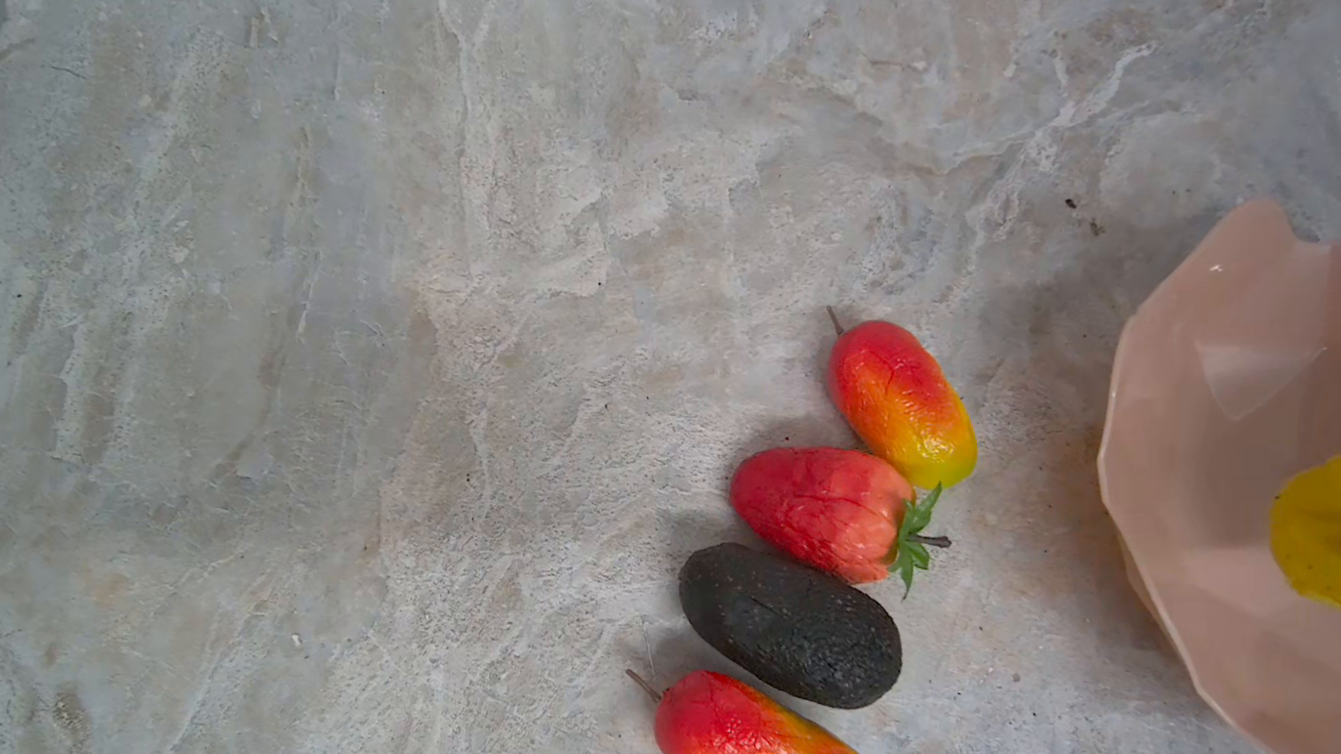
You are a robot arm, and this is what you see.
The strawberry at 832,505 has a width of 5 cm.
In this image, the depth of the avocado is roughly 26 cm.
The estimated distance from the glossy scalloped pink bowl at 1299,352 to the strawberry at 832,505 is 28 cm.
